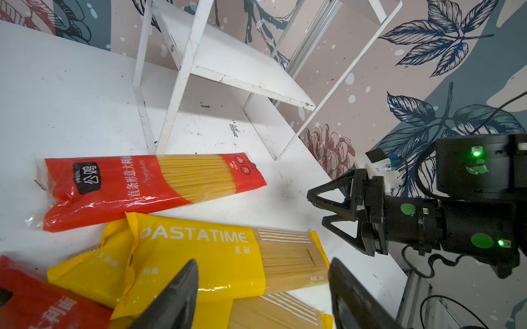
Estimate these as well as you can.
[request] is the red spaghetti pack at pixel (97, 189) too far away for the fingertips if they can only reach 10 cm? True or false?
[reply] True.
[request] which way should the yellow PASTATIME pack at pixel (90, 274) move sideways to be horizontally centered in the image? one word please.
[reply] right
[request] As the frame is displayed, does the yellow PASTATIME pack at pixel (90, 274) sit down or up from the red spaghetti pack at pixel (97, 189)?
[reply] down
